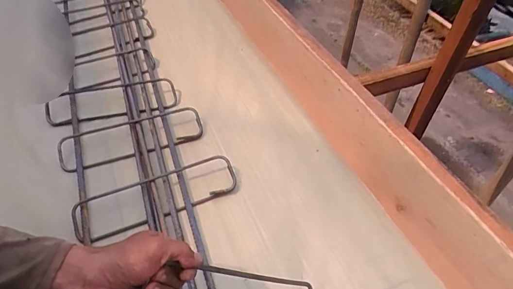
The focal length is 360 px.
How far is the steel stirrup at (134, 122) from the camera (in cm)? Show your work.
Edge pixels: (58, 158), (201, 120)
True size ≈ 32.8 cm
Apparent size = √((201 − 58)² + (158 − 120)²) = 148 px
Depth = focal length × true size ÷ apparent size = 360 × 32.8 ÷ 148 = 79.8 cm
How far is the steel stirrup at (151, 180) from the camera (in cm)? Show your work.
Edge pixels: (73, 226), (234, 172)
True size ≈ 32.4 cm
Apparent size = √((234 − 73)² + (226 − 172)²) = 170 px
Depth = focal length × true size ÷ apparent size = 360 × 32.4 ÷ 170 = 68.6 cm
